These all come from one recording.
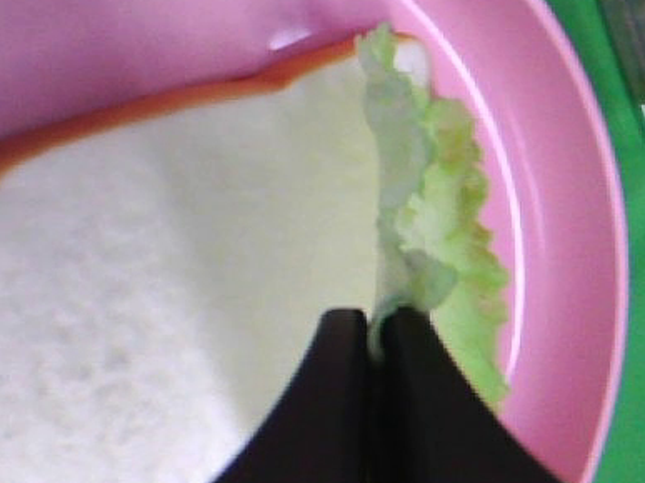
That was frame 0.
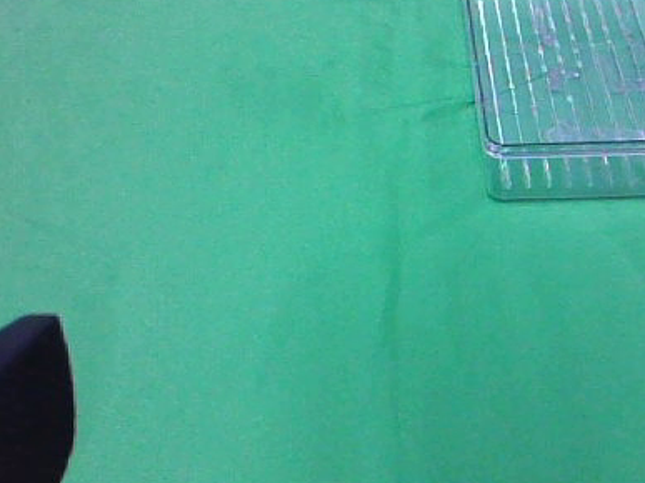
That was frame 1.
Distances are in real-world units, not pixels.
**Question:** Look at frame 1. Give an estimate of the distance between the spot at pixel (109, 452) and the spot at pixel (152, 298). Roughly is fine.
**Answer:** ~76 mm

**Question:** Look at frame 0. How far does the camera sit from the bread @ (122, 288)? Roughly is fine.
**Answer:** The bread @ (122, 288) sits about 158 mm away.

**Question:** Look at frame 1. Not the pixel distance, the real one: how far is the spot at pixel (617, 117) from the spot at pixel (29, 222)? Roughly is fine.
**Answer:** Approximately 332 mm.

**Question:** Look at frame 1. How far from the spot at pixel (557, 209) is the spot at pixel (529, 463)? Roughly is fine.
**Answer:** Straight line: 137 mm.

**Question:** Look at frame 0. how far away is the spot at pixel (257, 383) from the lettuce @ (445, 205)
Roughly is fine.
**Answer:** That's roughly 57 mm.

